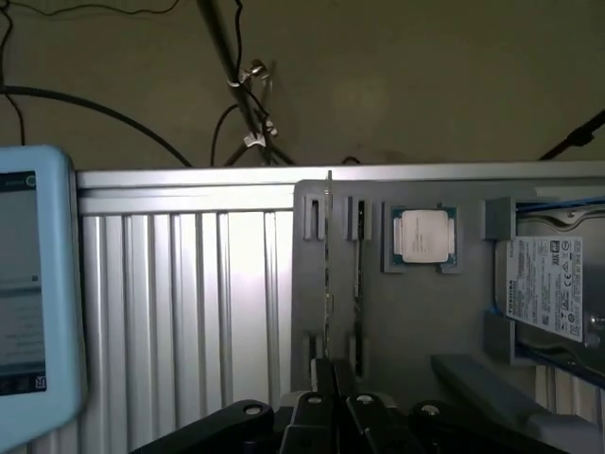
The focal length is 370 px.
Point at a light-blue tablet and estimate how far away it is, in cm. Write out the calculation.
Position in the image: (43, 364)
Edges: (43, 146), (43, 433)
Size in the image = 433 − 146 = 287 px
Real size ≈ 21.1 cm
Distance from the camera = focal length × real size ÷ size in the image = 370 × 21.1 ÷ 287 = 27.2 cm
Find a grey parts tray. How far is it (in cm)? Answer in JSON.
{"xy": [423, 311], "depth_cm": 30.9}
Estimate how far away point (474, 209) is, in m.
0.31
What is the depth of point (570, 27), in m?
1.22
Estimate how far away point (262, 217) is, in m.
0.32
